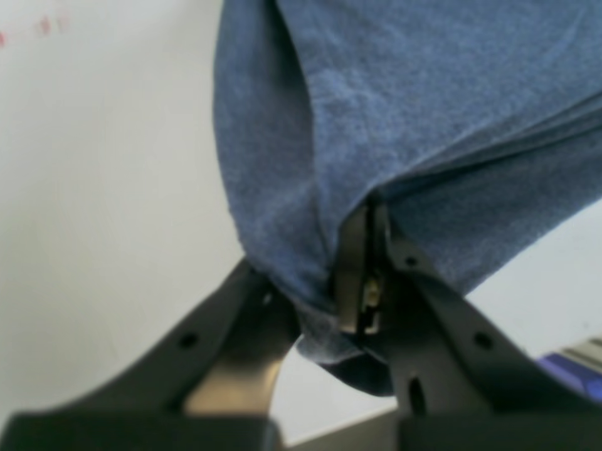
Query: Work out whether the point at <431, 283> or the point at <106, 89> is the more distant one.
Result: point at <106, 89>
Query: From where this photo was taken, how far away is the point at <40, 373>? Measure in m.
Result: 0.261
Query: Is it the case that the point at <421, 302> lies farther from the camera than the point at <489, 310>?
Result: No
Query: Distance, the point at <40, 373> to the point at <106, 89>? Measure in m.
Result: 0.209
Query: Estimate the distance that separates the point at <421, 302> and the point at <489, 310>. Measure in m.
Result: 0.219
Query: Is the point at <89, 282> in excess of 0.1 metres from the lens?
Result: Yes
Query: At what distance from the camera does the point at <204, 28> appear? Measure in m.
Result: 0.260
Query: How far apart, point to point, are the point at <204, 28> and the point at <431, 283>? Measure in m.
Result: 0.261
